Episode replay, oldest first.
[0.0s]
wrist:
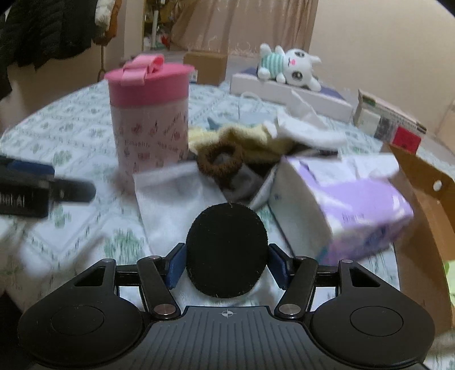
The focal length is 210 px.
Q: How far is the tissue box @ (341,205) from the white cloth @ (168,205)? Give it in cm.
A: 15.9 centimetres
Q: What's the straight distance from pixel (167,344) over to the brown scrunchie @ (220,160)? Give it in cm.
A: 21.0 centimetres
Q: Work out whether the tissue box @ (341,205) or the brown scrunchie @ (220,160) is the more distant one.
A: The brown scrunchie
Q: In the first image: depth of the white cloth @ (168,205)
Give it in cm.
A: 20.9 centimetres
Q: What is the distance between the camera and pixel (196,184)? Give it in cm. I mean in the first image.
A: 22.2 centimetres
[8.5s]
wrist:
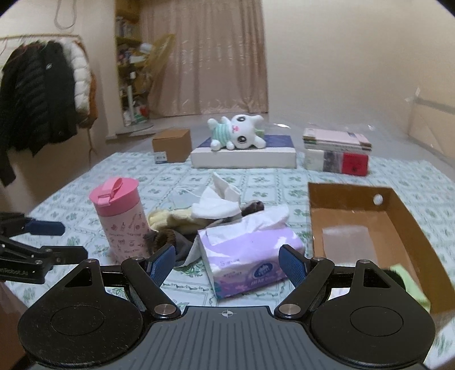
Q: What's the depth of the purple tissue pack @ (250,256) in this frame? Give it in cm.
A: 26.5 centimetres
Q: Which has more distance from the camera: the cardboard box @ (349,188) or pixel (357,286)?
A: The cardboard box @ (349,188)
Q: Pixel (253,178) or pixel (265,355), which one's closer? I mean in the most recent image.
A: Pixel (265,355)
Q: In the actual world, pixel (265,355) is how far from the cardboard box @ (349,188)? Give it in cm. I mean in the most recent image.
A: 46.5 centimetres
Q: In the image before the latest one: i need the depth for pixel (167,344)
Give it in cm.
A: 4.2 centimetres
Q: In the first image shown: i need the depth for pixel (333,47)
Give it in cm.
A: 100.1 centimetres
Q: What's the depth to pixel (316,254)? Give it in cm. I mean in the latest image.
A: 33.9 centimetres
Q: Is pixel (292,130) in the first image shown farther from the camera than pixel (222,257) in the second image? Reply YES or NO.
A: NO
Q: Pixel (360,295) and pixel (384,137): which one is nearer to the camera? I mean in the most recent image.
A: Pixel (360,295)
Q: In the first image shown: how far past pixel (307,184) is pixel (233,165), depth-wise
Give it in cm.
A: 5.8 centimetres
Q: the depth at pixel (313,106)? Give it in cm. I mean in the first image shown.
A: 51.9 centimetres
